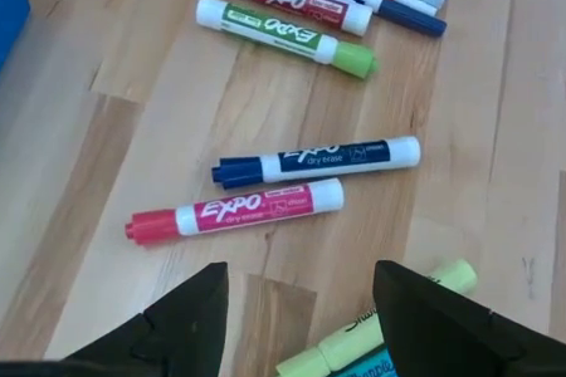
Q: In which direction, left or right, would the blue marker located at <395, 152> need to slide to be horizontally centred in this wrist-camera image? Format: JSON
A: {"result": "left"}
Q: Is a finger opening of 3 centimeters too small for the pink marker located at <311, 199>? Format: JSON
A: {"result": false}
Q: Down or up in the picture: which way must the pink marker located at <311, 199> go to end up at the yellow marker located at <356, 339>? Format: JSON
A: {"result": "down"}
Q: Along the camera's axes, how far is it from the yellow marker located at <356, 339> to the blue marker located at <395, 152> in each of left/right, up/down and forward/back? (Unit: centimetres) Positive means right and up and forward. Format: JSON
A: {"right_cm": 2.9, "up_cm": 9.9, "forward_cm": 3.0}
